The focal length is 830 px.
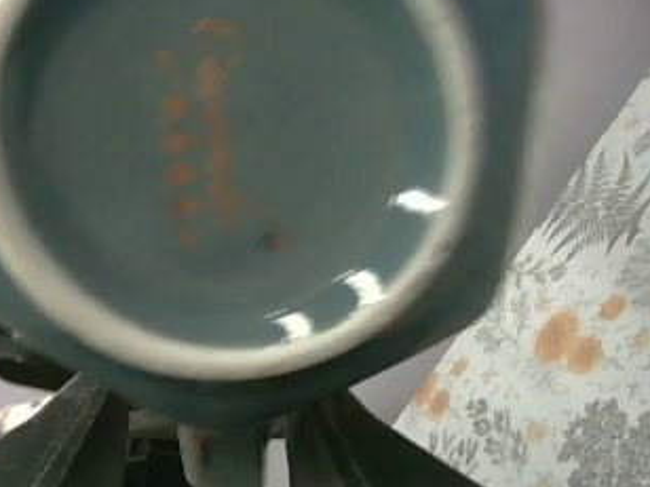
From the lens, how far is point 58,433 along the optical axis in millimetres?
98

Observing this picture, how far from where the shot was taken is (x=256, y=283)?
3.50 inches

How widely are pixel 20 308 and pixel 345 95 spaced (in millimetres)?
40

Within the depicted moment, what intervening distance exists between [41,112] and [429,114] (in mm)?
39

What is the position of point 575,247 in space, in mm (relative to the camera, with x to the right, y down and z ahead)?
(196, 4, 690)

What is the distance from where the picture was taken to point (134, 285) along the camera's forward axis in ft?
0.284

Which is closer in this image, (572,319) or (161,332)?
(161,332)

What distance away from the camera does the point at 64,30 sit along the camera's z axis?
8.0 cm

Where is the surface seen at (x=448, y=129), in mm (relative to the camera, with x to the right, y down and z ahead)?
(12, -11, 83)

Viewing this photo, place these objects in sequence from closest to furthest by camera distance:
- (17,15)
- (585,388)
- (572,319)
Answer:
(17,15), (585,388), (572,319)

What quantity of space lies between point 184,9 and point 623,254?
600mm

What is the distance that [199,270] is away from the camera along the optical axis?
8.9 centimetres

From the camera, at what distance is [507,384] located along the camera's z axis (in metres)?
0.681

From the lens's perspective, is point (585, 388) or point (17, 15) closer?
point (17, 15)

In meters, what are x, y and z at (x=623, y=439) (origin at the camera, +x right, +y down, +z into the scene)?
(0.186, 0.124, 0.546)

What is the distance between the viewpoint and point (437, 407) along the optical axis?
755 mm

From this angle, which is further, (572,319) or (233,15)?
(572,319)

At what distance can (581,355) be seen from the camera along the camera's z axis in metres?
0.621

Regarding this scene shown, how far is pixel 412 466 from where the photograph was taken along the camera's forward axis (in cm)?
9.2

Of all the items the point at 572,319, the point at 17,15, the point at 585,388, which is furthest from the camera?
the point at 572,319

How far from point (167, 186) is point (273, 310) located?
0.017 m

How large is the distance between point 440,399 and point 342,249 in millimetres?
691
